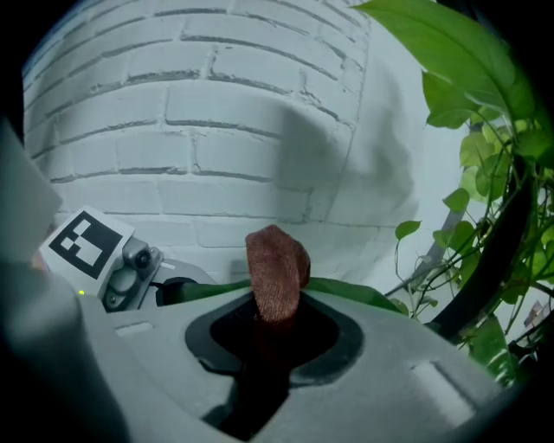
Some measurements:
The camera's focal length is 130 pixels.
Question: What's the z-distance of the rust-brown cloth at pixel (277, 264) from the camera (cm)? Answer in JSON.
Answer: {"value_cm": 8.9}

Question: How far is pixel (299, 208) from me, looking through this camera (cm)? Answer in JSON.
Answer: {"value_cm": 23.4}

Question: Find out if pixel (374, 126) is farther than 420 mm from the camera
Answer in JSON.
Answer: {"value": false}

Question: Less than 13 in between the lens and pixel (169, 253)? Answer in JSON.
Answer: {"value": true}

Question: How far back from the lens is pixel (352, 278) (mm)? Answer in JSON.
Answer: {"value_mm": 483}

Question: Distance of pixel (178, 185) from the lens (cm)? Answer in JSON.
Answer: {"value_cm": 15.5}

